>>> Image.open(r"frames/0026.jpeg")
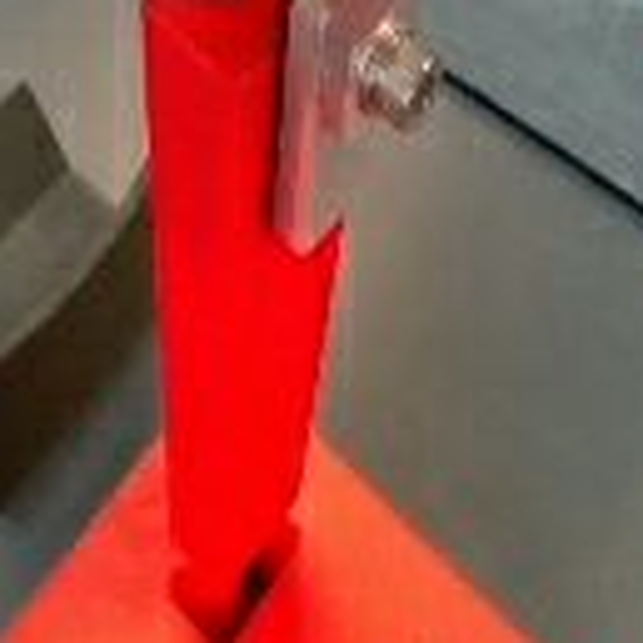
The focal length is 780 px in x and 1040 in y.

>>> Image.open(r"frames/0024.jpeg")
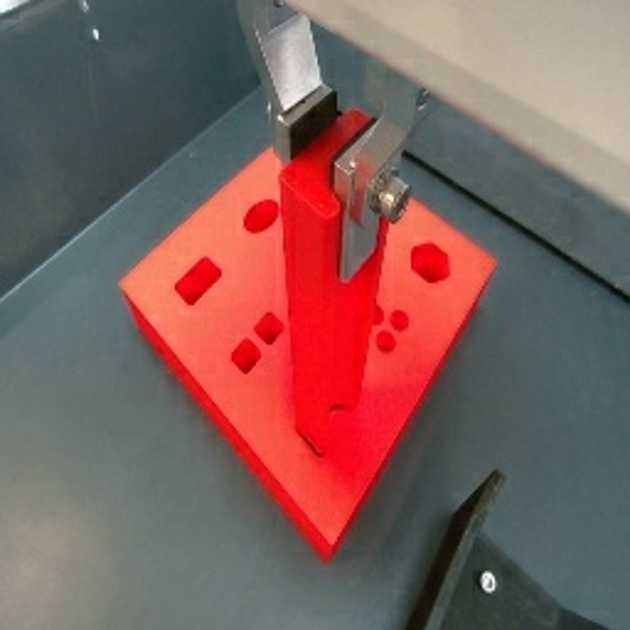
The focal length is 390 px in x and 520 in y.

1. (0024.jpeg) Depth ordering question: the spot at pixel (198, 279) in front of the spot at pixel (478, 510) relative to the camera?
nope
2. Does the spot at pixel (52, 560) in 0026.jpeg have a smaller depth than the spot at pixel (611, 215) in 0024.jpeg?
yep
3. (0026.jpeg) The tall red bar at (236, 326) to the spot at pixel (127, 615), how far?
approximately 11.9 cm
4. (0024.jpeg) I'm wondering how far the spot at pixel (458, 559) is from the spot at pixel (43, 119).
approximately 43.1 cm
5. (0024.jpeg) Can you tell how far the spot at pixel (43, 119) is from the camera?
approximately 35.2 cm
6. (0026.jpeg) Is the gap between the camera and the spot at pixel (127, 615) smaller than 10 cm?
nope
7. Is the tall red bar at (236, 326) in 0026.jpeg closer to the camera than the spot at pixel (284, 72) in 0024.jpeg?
nope
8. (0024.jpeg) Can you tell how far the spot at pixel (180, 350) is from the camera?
approximately 28.5 cm
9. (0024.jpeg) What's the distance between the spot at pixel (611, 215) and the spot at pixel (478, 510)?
approximately 28.0 cm
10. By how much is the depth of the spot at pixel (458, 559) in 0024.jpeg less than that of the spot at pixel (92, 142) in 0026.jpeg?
18.3 cm
